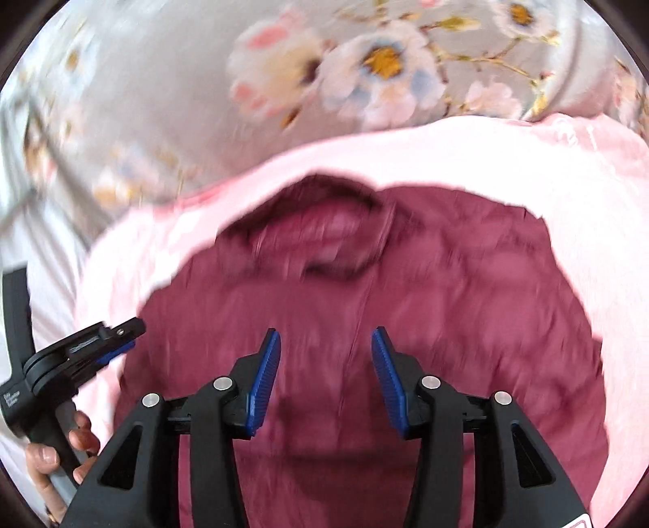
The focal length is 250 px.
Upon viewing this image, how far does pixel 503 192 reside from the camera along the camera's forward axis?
22.9 centimetres

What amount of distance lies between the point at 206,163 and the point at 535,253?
1.887ft

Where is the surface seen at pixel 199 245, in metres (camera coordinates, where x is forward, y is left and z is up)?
(0.405, 0.224, 0.046)

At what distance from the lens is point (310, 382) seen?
0.162 metres

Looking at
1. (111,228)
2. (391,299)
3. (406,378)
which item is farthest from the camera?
(111,228)

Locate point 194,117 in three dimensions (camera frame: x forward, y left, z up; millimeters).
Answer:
(362, 250, 292)

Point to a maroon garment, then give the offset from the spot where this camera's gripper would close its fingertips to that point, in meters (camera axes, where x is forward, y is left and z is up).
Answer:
(365,293), offset (0.069, -0.031, 0.020)

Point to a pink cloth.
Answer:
[568,163]

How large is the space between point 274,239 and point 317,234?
0.062 meters

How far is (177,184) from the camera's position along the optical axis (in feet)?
1.675

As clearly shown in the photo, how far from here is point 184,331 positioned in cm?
25.1

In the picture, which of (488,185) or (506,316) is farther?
(488,185)

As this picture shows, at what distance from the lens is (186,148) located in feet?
1.396

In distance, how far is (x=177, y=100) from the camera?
0.324 meters

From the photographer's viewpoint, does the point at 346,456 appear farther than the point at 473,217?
No

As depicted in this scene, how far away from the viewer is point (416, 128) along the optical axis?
387 millimetres

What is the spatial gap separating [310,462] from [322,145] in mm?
475

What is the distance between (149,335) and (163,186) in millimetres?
419

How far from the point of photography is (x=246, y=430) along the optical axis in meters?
0.063
